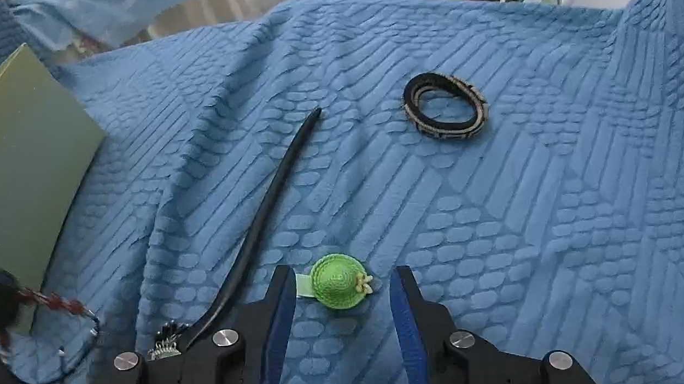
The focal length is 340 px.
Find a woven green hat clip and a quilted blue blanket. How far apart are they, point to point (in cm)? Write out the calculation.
Woven green hat clip: at (340, 281), depth ≈ 13.9 cm
Quilted blue blanket: at (531, 218), depth ≈ 15.0 cm
Offset in the image plane ≈ 10.1 cm
Depth offset = 15.0 − 13.9 = 1.1 cm
Total distance = √(offset in the image plane² + depth offset²) = √(10.1² + 1.1²) = 10.2 cm
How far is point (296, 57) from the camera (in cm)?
22.8
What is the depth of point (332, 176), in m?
0.17
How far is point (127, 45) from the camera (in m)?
0.50
